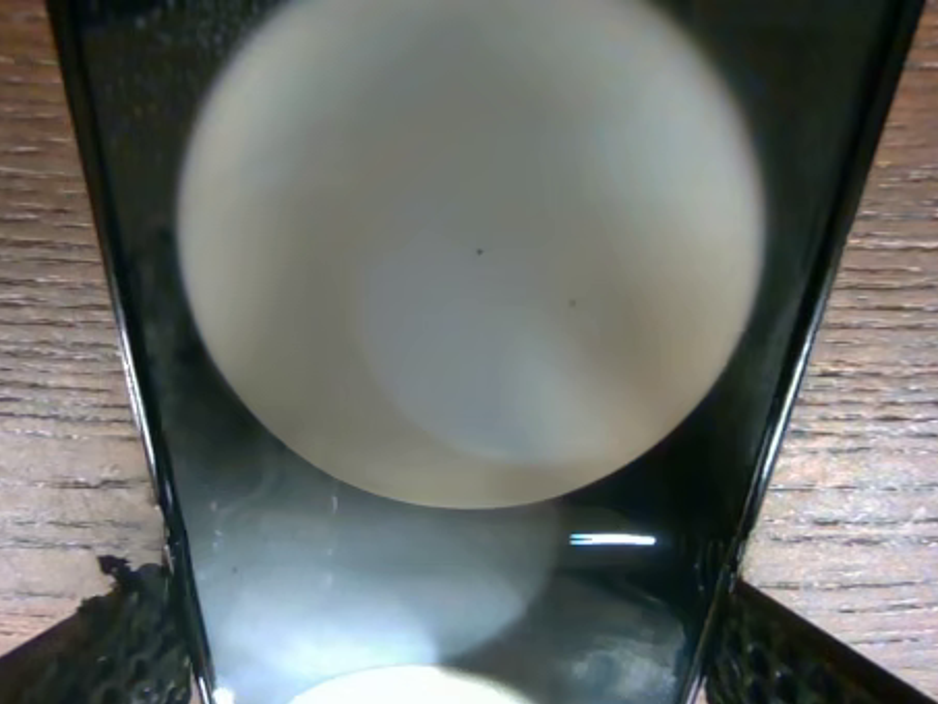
sideways + vertical offset from gripper axis to the slim black glossy phone located at (460, 309)
Answer:
Right: 0.0 inches, up: 1.8 inches.
